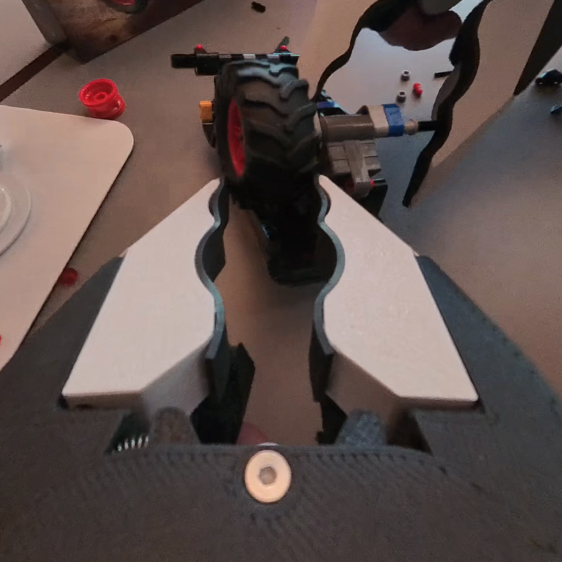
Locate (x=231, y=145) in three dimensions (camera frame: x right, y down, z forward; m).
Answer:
(-0.020, -0.057, 0.142)

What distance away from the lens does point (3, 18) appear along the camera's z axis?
1.169 ft

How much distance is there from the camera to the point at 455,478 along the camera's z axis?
55mm

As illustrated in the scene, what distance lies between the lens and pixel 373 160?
151 mm

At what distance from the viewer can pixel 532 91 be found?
0.917 ft

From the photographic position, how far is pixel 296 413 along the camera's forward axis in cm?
20.5

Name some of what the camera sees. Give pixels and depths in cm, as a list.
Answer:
- grey table (498,255): 23.1 cm
- blue-collared axle stub (392,119): 15.1 cm

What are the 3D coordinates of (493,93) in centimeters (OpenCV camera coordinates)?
(9.1, -8.2, 15.0)

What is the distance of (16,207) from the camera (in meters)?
0.252

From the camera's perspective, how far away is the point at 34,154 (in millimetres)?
275

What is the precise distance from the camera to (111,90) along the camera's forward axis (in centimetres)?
28.6

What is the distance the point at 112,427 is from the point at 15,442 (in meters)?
0.014
